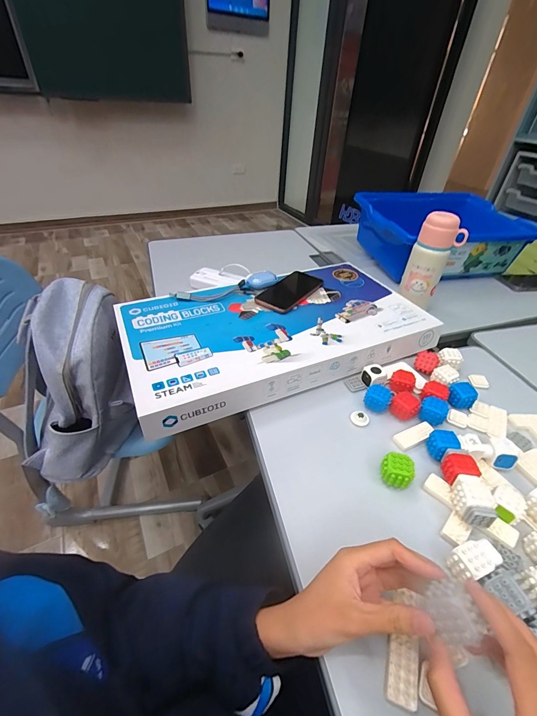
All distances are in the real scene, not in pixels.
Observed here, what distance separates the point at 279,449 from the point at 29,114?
95.34 inches

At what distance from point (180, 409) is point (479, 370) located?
0.528m

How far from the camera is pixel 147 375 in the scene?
0.471m

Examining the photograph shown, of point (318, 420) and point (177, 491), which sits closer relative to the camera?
point (318, 420)

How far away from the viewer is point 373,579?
0.984 feet

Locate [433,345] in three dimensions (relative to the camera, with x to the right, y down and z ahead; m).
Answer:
(0.327, -0.024, 0.642)

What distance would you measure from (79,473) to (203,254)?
739 mm

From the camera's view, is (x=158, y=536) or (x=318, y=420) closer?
(x=318, y=420)

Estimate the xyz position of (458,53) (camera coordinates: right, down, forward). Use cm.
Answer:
(96.1, -153.9, 163.3)

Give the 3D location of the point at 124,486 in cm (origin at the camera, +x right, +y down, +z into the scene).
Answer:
(-46.4, 41.4, 103.8)

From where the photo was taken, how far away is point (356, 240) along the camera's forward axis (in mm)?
1020

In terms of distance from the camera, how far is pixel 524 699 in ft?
0.648

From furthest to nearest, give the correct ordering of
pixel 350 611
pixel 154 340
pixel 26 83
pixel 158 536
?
pixel 26 83 > pixel 158 536 > pixel 154 340 > pixel 350 611

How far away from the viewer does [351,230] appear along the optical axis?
109.4 centimetres

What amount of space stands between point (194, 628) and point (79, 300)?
0.559 meters

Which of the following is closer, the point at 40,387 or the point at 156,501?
the point at 40,387

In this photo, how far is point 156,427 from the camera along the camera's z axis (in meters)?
0.435

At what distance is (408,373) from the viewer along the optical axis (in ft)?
1.731

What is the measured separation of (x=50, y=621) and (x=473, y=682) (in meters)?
0.352

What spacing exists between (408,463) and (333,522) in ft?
0.392

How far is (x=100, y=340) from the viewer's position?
0.597 metres

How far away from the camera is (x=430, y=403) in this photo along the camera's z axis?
19.21 inches

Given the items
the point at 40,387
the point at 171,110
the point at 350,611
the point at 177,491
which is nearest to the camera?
the point at 350,611
